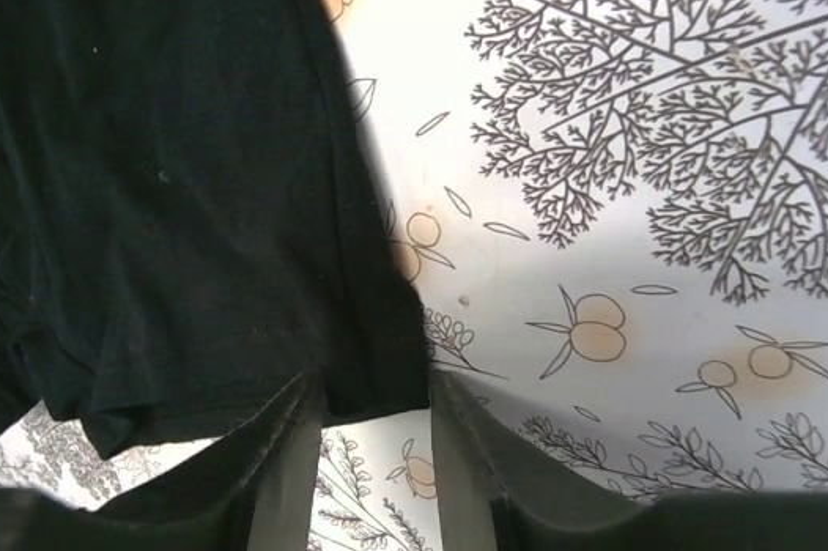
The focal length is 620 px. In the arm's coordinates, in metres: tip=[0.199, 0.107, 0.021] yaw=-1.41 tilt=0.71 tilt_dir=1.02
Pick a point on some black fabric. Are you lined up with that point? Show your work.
Black fabric: pixel (131, 213)
Going straight down, the gripper lands at: (389, 374)
Offset right in the picture ≈ -0.092 m
Offset up in the picture ≈ 0.027 m
Picture right, in the arm's axes = (cos(yaw), sin(yaw)) = (cos(-1.41), sin(-1.41)) = (0.160, -0.987)
Picture up, in the arm's axes = (-sin(yaw), cos(yaw)) = (0.987, 0.160)
Move = offset right × picture right + offset up × picture up = -0.092 × (0.160, -0.987) + 0.027 × (0.987, 0.160) = (0.012, 0.095) m
New position = tip + move = (0.199, 0.107) + (0.012, 0.095) = (0.211, 0.202) m
Distance to move = √(0.012² + 0.095²) = 0.096 m
Lined up (within 0.02 m)? 0.096 ≥ 0.02, so no
